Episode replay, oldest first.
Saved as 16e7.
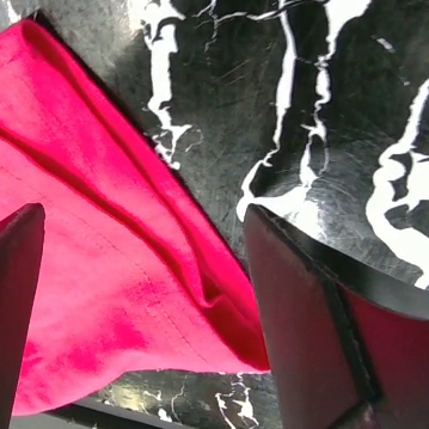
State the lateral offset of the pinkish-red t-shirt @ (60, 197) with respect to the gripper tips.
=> Probably 3.0 cm to the left.
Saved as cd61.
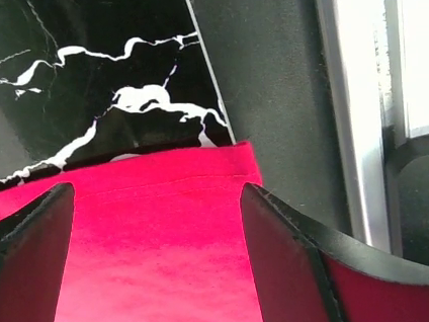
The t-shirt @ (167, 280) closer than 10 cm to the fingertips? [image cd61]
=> yes
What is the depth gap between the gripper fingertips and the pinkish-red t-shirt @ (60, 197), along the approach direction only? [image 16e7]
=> Approx. 1.5 cm.
